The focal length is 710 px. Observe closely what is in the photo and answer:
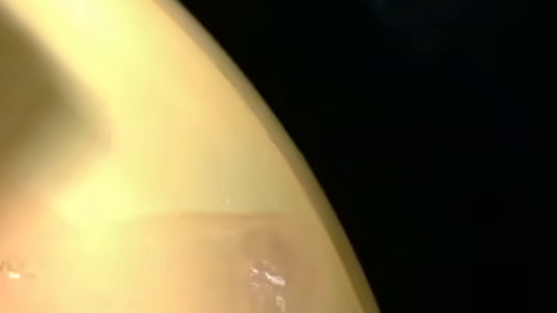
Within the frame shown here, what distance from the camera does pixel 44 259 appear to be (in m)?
0.118

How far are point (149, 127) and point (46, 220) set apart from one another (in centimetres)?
2.5

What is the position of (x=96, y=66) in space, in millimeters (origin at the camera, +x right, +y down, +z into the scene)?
(-26, -13, 110)

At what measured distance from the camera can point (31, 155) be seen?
118 millimetres

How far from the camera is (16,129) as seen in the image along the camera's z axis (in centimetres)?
11.8

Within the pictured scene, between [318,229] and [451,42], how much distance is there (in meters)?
0.031

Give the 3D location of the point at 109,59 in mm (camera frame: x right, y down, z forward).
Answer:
(-24, -14, 109)

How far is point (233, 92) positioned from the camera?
0.102 metres

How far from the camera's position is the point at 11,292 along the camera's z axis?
4.76 inches

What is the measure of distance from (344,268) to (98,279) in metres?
0.041

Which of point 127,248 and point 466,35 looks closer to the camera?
point 466,35

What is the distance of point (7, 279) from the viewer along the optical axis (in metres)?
0.121

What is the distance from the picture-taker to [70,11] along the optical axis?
110 mm

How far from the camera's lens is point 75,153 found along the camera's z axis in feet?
0.376

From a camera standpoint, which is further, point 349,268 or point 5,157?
point 5,157

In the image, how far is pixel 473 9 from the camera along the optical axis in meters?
0.087

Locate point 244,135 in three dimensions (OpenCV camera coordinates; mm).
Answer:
(-4, -3, 102)

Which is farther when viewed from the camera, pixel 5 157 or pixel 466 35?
pixel 5 157

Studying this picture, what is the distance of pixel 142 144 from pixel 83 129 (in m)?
0.010

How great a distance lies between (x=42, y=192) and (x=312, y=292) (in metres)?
0.048
